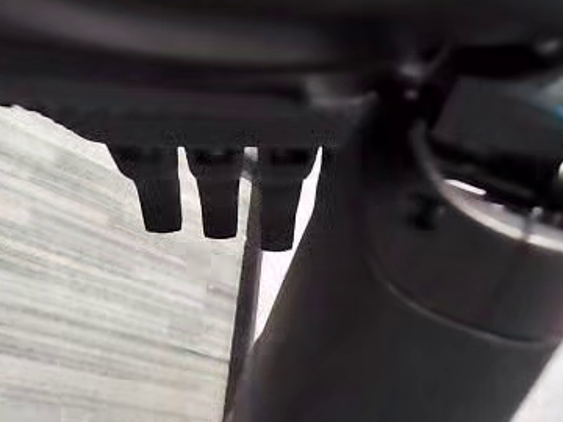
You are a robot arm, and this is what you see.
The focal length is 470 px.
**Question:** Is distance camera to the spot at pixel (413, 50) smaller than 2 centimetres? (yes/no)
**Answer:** No

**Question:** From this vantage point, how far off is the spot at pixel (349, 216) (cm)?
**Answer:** About 7.1 centimetres

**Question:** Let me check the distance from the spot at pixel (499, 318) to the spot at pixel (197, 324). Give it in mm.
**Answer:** About 777 millimetres

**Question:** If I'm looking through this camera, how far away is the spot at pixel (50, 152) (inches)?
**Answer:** About 29.7 inches

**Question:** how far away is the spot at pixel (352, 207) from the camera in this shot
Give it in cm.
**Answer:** About 7.0 centimetres

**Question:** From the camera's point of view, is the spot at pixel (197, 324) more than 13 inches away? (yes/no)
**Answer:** Yes

